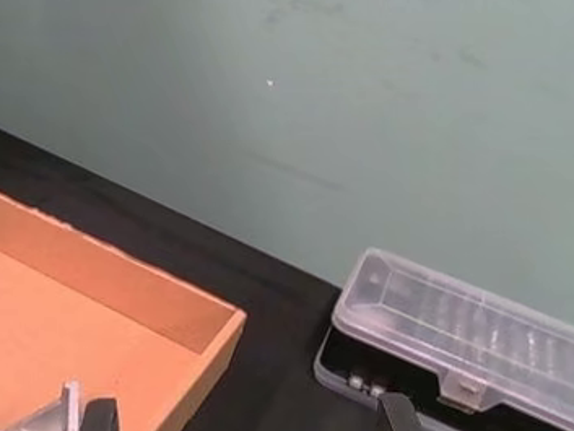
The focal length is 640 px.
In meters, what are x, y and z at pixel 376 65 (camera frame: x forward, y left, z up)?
(0.673, -0.090, 0.155)

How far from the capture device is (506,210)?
0.68m

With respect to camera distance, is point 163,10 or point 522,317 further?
point 163,10

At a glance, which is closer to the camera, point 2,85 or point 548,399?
point 548,399

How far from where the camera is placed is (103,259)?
36.4 cm

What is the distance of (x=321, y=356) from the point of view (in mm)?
372

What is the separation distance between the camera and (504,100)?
2.101 ft

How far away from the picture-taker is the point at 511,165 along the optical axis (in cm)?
66.1

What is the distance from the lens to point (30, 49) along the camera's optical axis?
32.81 inches

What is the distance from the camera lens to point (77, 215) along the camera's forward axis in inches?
17.79

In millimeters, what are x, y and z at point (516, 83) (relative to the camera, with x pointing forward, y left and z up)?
(632, -214, 125)

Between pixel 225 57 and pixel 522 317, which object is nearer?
pixel 522 317

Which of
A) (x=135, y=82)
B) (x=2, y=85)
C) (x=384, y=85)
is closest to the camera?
(x=384, y=85)

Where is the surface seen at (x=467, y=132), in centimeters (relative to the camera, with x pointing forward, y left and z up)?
(66.4, -17.7, 8.3)

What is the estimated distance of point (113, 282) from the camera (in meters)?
0.37

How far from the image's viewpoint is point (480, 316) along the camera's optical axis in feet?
1.30

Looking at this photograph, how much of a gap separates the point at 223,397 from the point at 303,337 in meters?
0.08

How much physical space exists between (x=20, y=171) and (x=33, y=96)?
430mm

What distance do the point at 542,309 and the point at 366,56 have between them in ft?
1.05

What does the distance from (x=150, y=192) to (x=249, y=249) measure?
398 millimetres

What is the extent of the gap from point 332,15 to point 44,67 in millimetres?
411

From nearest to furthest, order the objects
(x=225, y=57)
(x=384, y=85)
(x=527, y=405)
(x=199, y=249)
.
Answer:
(x=527, y=405), (x=199, y=249), (x=384, y=85), (x=225, y=57)

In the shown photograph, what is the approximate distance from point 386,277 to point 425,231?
325mm
